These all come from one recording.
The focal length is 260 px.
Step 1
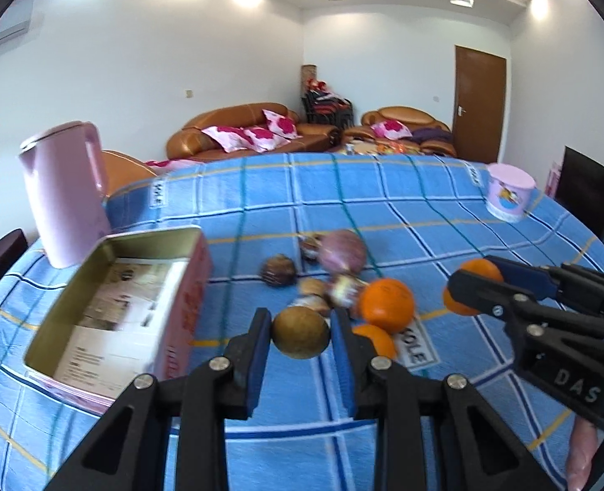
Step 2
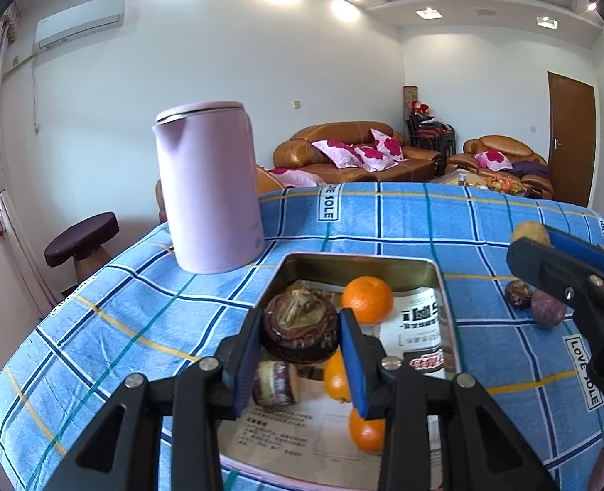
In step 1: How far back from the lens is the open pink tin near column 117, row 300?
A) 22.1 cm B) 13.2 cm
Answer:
A
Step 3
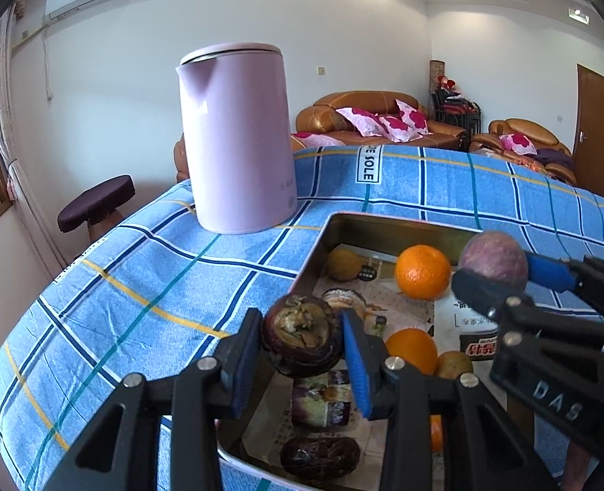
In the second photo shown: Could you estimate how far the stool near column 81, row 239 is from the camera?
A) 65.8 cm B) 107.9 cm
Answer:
B
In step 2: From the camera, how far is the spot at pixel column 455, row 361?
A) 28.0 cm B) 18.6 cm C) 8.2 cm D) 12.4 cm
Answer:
D
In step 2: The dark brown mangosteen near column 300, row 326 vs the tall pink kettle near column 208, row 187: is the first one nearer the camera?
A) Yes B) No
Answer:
A
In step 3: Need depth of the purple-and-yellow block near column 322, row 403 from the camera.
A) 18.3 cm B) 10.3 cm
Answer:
B
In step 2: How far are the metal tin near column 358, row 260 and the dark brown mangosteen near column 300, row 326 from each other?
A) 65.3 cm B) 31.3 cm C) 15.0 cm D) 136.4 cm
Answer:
C
